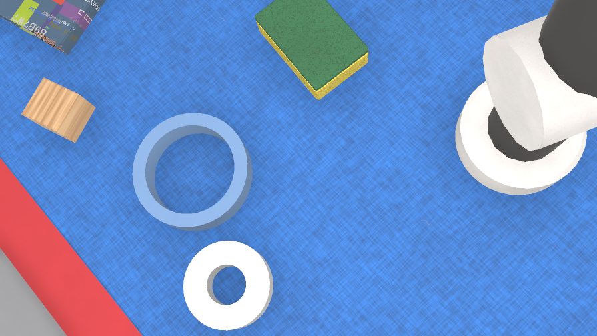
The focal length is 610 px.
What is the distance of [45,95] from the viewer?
0.52 meters

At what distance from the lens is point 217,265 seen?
1.599 ft

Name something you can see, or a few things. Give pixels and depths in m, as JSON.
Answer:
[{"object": "sponge", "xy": [313, 42], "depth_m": 0.514}, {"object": "block", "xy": [58, 110], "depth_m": 0.514}]

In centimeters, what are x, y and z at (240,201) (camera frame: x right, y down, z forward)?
(-4.9, 2.8, 50.6)

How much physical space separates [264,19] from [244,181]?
0.467 ft

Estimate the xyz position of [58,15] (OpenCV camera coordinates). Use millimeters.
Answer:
(-221, -141, 559)

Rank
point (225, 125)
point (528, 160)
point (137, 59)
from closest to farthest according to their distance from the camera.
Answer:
point (528, 160)
point (225, 125)
point (137, 59)

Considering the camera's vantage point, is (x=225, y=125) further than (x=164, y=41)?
No

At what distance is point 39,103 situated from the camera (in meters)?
0.52

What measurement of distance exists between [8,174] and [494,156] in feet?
4.01

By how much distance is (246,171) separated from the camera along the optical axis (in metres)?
0.50

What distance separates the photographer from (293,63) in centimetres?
51.2

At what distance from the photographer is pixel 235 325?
0.47 m

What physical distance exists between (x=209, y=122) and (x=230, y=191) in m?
0.06

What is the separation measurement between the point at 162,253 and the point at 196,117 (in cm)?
11.9

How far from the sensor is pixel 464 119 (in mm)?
481

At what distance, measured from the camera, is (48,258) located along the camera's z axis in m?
1.33

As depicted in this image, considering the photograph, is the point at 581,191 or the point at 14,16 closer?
the point at 581,191
